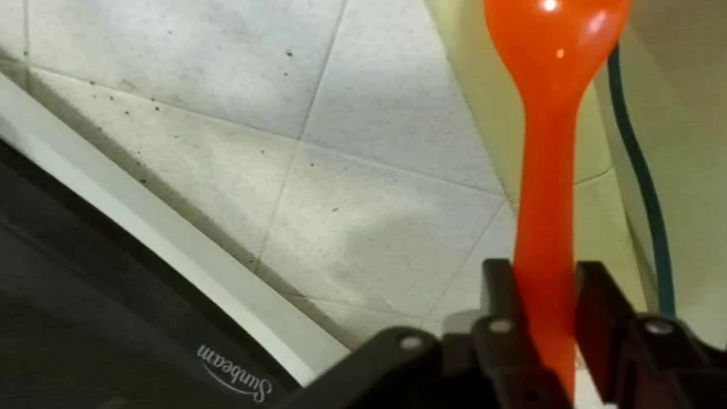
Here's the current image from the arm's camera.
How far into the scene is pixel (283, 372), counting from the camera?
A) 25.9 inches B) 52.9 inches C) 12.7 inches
C)
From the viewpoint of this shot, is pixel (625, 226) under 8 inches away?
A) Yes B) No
B)
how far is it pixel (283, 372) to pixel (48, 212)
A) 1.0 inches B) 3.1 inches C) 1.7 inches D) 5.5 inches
D)
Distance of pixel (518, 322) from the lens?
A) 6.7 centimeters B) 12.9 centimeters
B)
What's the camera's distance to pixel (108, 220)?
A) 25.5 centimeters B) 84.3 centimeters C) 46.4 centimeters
A)
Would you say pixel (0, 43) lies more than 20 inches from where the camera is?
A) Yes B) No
B)
